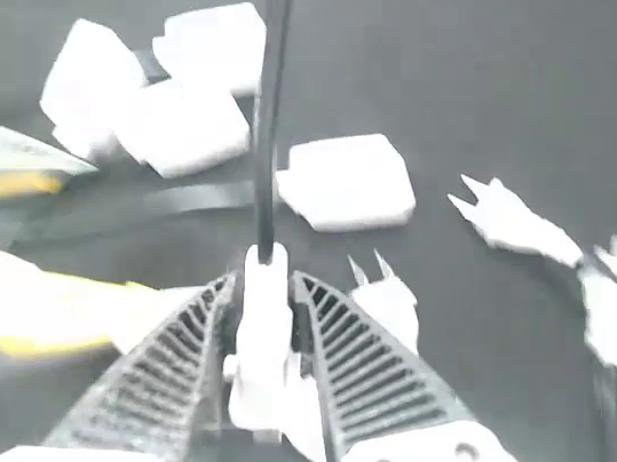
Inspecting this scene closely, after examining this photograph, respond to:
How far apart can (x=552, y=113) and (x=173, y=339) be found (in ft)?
0.85

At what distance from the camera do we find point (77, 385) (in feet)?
0.72

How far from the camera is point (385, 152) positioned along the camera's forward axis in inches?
9.77

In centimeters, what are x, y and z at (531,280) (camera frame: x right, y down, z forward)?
(10.4, 2.3, 24.6)

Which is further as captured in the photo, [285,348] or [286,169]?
[286,169]

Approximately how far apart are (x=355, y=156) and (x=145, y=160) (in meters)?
0.10

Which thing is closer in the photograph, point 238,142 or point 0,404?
point 0,404

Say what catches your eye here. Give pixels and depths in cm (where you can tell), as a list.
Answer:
- black cord (276, 89)
- white plug (258, 342): 11.2 cm

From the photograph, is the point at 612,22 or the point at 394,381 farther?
the point at 612,22

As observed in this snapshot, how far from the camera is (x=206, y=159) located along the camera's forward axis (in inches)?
10.35

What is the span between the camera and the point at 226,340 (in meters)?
0.11

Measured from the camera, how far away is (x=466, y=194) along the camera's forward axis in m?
0.26

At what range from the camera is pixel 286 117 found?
0.919ft

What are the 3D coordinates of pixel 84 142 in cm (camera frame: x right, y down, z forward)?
(-10.9, -4.3, 25.2)

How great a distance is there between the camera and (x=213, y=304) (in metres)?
0.12

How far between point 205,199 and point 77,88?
0.263 ft

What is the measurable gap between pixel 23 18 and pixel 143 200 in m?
0.15

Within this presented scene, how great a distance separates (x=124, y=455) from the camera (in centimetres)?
7.5
